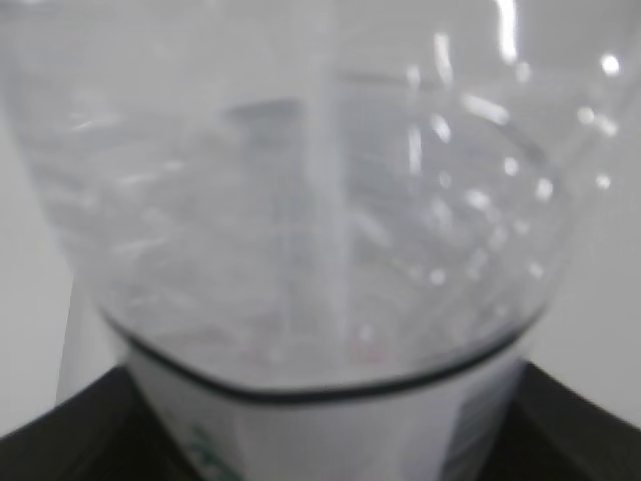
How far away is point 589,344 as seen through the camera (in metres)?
0.32

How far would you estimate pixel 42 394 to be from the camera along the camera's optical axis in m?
0.37

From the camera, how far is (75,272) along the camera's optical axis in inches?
16.31

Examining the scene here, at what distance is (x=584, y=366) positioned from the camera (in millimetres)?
319

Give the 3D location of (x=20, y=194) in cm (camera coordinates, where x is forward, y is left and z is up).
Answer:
(35.9, 21.9, 2.0)

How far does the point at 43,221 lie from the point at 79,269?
4.6 cm

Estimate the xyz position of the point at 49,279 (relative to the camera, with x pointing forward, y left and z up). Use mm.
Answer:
(387, 213, -44)

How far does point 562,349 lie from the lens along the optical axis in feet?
1.05

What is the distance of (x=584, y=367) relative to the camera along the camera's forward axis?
319mm

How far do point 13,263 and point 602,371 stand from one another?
401 millimetres

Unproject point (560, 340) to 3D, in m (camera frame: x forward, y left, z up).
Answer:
(0.323, -0.155, -0.077)

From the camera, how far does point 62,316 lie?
0.40 meters

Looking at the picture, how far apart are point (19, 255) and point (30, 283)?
0.02 metres

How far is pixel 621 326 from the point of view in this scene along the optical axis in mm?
320

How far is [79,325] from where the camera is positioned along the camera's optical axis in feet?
1.41
